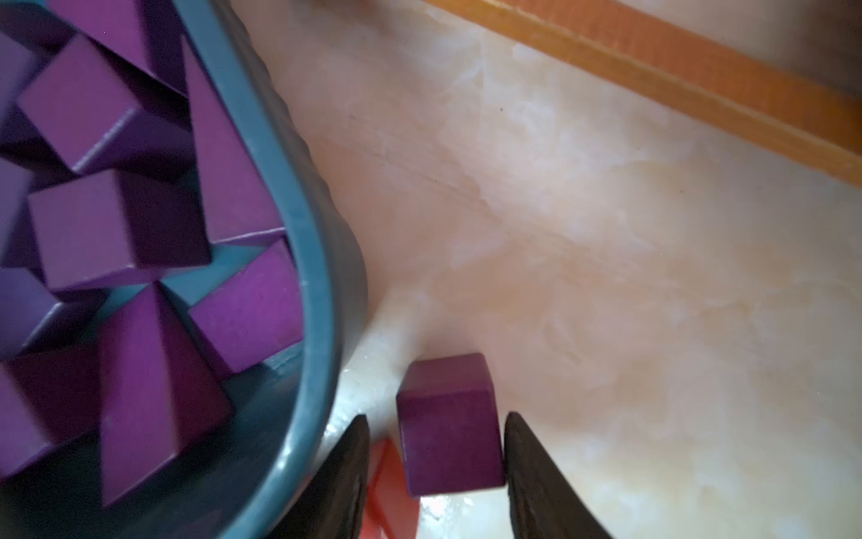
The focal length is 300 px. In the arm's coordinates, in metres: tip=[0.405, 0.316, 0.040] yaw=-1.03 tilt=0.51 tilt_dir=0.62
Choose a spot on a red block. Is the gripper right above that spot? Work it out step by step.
Red block: pixel (387, 495)
Where the gripper would land: (434, 432)
Gap right in the picture ≈ -0.015 m
Gap up in the picture ≈ -0.020 m
Picture right, in the arm's axes = (cos(yaw), sin(yaw)) = (cos(-1.03), sin(-1.03)) = (0.515, -0.857)
Picture up, in the arm's axes = (-sin(yaw), cos(yaw)) = (0.857, 0.515)
Move = gap right * picture right + gap up * picture up = -0.015 * (0.515, -0.857) + (-0.020) * (0.857, 0.515) = (-0.025, 0.003) m
Goal = tip + move = (0.405, 0.316) + (-0.025, 0.003) = (0.380, 0.319) m
Length of the move = sqrt((-0.025)^2 + 0.003^2) = 0.025 m
Lined up (within 0.02 m)? 0.025 >= 0.02, so no
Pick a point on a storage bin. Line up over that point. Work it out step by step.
Storage bin: pixel (306, 223)
Where the gripper would land: (434, 432)
Gap right in the picture ≈ -0.020 m
Gap up in the picture ≈ 0.054 m
Picture right, in the arm's axes = (cos(yaw), sin(yaw)) = (cos(-1.03), sin(-1.03)) = (0.515, -0.857)
Picture up, in the arm's axes = (-sin(yaw), cos(yaw)) = (0.857, 0.515)
Move = gap right * picture right + gap up * picture up = -0.020 * (0.515, -0.857) + 0.054 * (0.857, 0.515) = (0.036, 0.045) m
Goal = tip + move = (0.405, 0.316) + (0.036, 0.045) = (0.441, 0.361) m
Length of the move = sqrt(0.036^2 + 0.045^2) = 0.058 m
Already lined up (within 0.02 m)? 0.058 >= 0.02, so no
